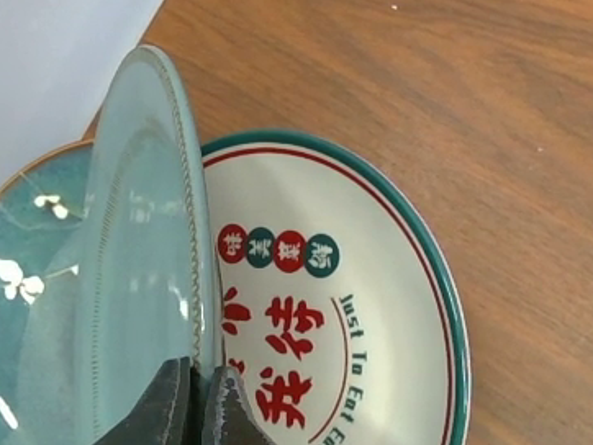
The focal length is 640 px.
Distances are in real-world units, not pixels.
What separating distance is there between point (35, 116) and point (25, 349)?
13.4 cm

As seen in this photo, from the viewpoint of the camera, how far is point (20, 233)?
1.090 ft

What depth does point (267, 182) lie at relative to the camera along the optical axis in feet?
0.904

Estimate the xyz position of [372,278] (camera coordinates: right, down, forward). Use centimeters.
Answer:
(2.9, 2.2, 24.9)

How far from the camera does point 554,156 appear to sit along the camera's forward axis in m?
0.295

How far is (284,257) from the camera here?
0.908 ft

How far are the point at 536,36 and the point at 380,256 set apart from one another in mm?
135

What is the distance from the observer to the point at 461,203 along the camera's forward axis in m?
0.302

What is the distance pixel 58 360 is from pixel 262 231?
0.457 ft

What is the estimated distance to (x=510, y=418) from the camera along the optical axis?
0.935 feet

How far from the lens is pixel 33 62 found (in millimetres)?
344

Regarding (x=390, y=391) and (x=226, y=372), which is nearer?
(x=226, y=372)

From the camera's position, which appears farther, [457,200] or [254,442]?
[457,200]

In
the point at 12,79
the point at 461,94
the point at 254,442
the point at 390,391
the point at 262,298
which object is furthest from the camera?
the point at 12,79

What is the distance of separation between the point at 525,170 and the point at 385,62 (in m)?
0.083

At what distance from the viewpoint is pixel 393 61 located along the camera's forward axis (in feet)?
1.047

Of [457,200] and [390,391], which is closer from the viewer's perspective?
[390,391]

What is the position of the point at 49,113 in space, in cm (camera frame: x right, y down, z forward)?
(-14.3, -6.3, 36.5)

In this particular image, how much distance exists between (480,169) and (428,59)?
0.192 ft

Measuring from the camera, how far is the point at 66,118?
1.207 ft

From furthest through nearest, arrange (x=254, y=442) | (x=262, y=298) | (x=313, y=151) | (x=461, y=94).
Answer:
(x=461, y=94)
(x=262, y=298)
(x=313, y=151)
(x=254, y=442)

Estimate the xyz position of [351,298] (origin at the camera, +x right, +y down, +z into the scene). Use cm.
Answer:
(2.1, 3.1, 25.6)

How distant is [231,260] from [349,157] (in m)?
0.077
